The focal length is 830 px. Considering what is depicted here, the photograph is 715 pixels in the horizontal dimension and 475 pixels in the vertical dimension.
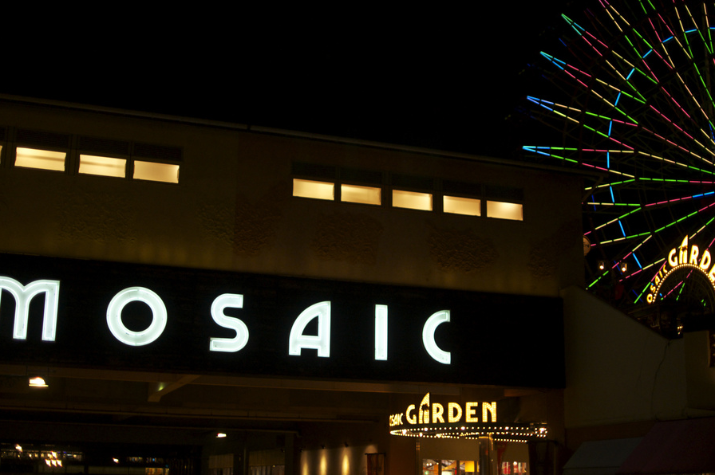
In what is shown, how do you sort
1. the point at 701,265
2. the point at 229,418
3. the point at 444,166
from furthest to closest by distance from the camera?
the point at 229,418 > the point at 701,265 > the point at 444,166

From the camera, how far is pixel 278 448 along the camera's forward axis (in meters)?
33.0

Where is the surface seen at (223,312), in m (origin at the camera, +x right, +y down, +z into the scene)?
(-2.67, 1.50, 16.54)

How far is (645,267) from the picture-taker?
90.7 ft

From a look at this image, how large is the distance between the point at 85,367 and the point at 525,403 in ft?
33.4

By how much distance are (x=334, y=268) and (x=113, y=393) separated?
28.8 ft

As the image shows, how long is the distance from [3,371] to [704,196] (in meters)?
20.4

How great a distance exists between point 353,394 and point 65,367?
10652 millimetres

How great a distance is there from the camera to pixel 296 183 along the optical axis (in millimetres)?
18189

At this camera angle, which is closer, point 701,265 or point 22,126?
point 22,126

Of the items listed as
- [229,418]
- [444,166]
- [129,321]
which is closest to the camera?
[129,321]

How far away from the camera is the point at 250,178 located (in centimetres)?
1776

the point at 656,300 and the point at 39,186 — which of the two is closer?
the point at 39,186

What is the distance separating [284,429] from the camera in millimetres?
32017

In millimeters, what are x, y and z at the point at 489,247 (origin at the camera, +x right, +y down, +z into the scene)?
(3072, 232, 19281)

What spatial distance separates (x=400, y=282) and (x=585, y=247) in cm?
822

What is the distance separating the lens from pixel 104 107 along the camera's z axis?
16.9 metres

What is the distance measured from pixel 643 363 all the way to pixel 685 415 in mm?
1627

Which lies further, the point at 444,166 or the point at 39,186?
the point at 444,166

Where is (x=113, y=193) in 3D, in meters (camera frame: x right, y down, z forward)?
(-4.93, -0.90, 16.85)

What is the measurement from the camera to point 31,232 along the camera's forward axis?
1619 centimetres

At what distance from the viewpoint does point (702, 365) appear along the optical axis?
1336cm

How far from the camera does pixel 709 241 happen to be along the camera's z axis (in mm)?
24936
